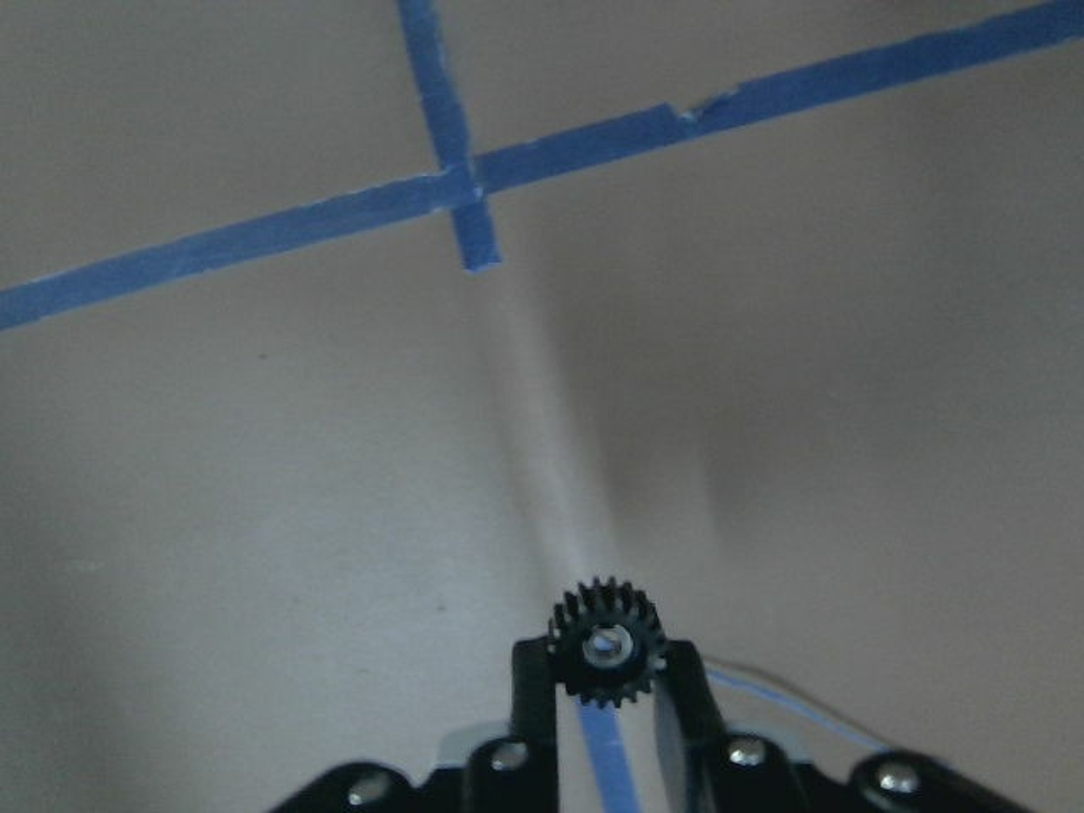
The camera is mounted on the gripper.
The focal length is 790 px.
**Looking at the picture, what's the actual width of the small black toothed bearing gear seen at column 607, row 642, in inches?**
0.9 in.

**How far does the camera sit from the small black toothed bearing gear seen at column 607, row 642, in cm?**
14.9 cm.

